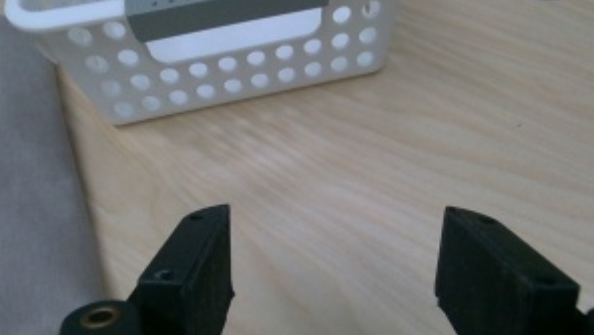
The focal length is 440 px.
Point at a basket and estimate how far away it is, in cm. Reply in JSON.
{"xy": [159, 9], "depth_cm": 16.4}
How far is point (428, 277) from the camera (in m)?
0.181
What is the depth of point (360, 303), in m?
0.177
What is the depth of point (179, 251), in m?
0.079
